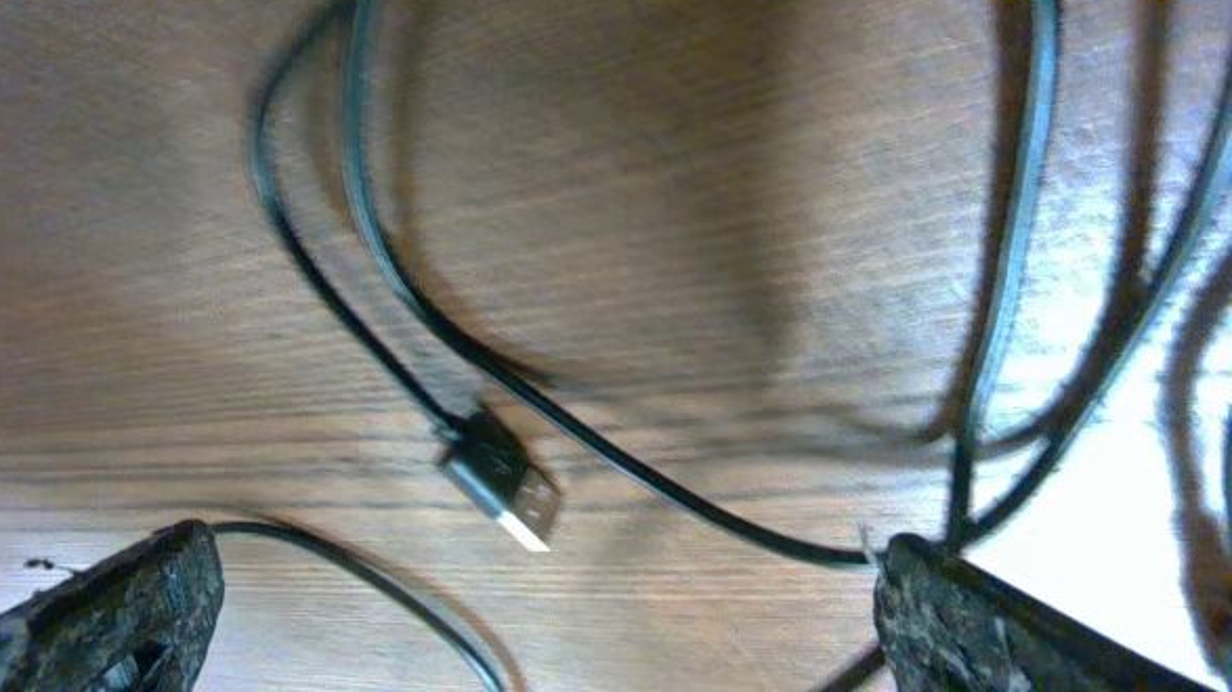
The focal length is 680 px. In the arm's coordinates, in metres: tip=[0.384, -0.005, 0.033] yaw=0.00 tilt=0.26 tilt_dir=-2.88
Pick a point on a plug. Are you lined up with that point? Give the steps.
Plug: at (487, 464)
Where the gripper would land: (607, 400)
Error right in the image: about -0.022 m
Error up in the image: about -0.014 m
Image right, in the arm's axes = (cos(yaw), sin(yaw)) = (cos(0.00), sin(0.00)) = (1.000, 0.000)
Image up, in the arm's axes = (-sin(yaw), cos(yaw)) = (0.000, 1.000)
Move = error right * image right + error up * image up = -0.022 * (1.000, 0.000) + (-0.014) * (0.000, 1.000) = (-0.022, -0.014) m
Target = tip + move = (0.384, -0.005) + (-0.022, -0.014) = (0.362, -0.019) m
Distance to move = sqrt((-0.022)^2 + (-0.014)^2) = 0.026 m
Lined up (within 0.02 m)? 0.026 >= 0.02, so no
